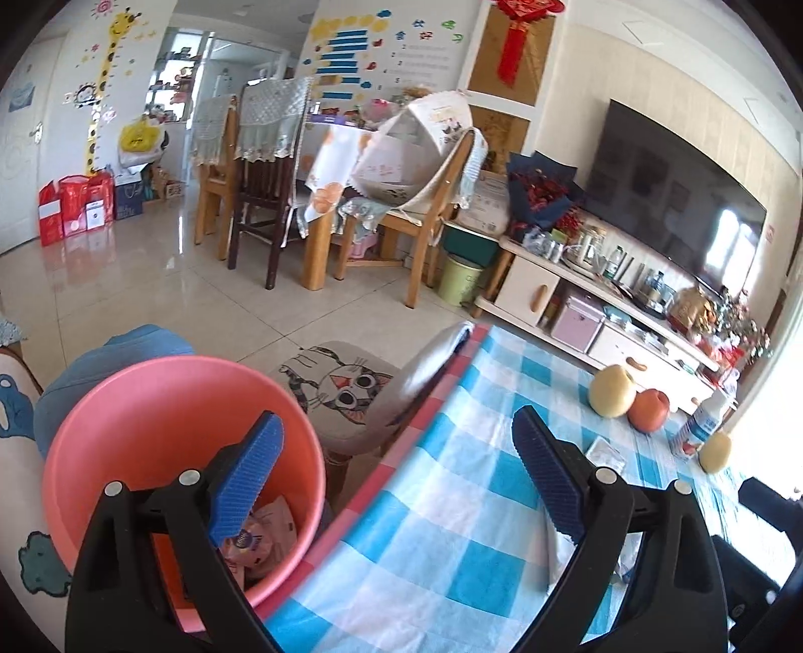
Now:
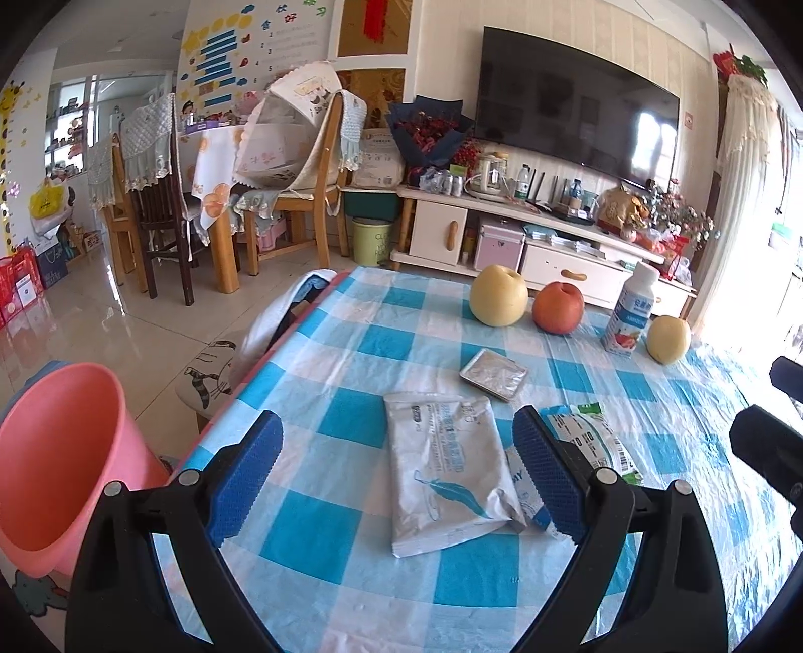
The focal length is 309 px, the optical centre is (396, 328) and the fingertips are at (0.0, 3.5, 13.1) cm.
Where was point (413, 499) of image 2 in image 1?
[564, 553]
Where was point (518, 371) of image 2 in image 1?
[620, 461]
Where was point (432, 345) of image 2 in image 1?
[562, 424]
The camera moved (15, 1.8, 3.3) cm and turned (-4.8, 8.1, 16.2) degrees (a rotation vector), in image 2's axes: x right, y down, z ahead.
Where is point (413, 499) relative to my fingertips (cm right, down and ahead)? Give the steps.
Match in image 1: (564, 553)
Lens distortion: too large to triangulate
Depth by eye ≈ 18.3 cm
Right of the camera ≈ 1.1 cm
Down from the camera ≈ 11.4 cm
Offset = (right, down, depth) − fingertips = (1.1, 11.4, 18.3) − (0.0, 3.5, 13.1) = (1.1, 7.9, 5.2) cm
If I closed now, would that point be between the fingertips? no
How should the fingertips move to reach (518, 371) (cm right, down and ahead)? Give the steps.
Match in image 1: (620, 461)
Lens distortion: too large to triangulate
Depth by eye ≈ 31.1 cm
Right of the camera ≈ 13.0 cm
Down from the camera ≈ 4.7 cm
Offset = (right, down, depth) − fingertips = (13.0, 4.7, 31.1) − (0.0, 3.5, 13.1) = (13.0, 1.2, 18.0) cm
If I closed now, would that point be between the fingertips? no
